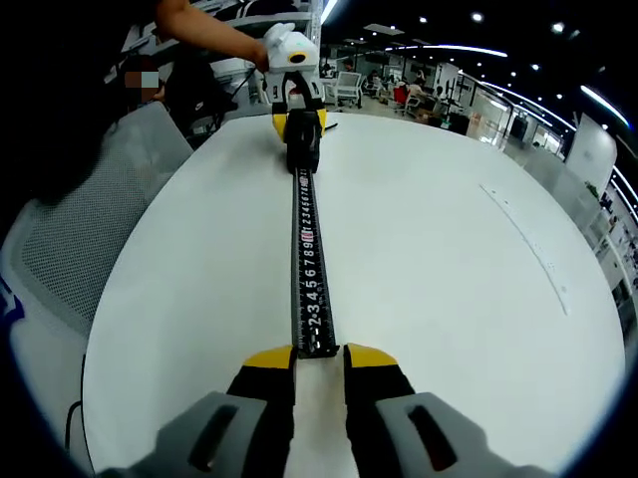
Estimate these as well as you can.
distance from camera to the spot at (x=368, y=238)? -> about 20.5 cm
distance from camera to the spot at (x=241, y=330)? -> about 13.7 cm
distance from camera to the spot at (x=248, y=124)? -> about 48.0 cm
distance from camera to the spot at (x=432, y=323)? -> about 14.6 cm
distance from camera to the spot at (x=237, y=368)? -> about 11.8 cm
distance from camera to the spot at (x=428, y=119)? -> about 320.8 cm
